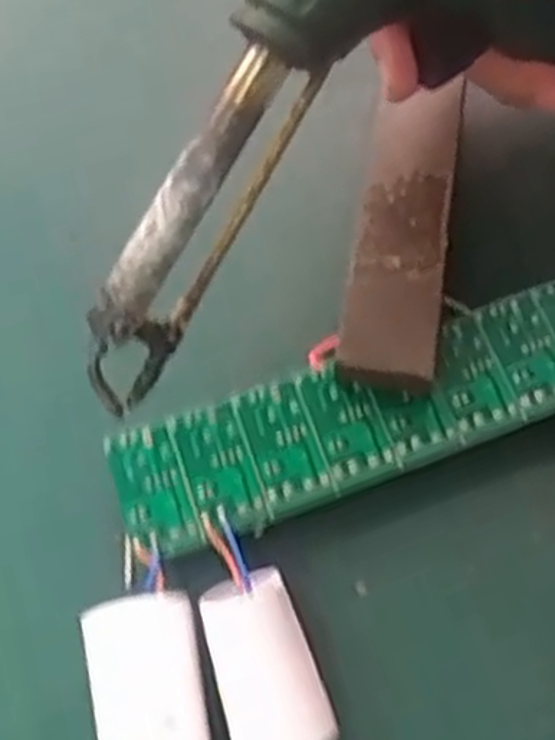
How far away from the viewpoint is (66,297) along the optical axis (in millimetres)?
388

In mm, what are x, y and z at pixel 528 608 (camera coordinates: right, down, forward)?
(75, 69, 314)

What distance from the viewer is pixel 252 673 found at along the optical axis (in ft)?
0.911

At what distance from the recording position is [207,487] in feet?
1.019

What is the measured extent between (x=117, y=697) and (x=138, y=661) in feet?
0.034

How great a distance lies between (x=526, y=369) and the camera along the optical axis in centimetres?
32.0

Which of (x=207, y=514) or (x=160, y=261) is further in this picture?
(x=207, y=514)

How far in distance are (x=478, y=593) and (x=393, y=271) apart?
100 millimetres

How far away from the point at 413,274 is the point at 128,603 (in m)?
0.128

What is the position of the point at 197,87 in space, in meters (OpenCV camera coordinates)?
(-0.033, -0.117, 0.412)

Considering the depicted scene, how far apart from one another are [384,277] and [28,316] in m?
0.149

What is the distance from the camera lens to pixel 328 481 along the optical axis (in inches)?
12.28

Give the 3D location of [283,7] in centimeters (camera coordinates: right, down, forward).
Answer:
(0.2, -8.7, 23.7)

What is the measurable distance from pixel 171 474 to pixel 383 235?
9.9 cm

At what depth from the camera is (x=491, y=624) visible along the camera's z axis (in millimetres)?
314

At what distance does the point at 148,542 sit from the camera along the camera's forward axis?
30.6 centimetres

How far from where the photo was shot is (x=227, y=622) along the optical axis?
0.917 feet

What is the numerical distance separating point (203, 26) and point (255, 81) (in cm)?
17.2

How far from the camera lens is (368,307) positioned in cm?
31.4
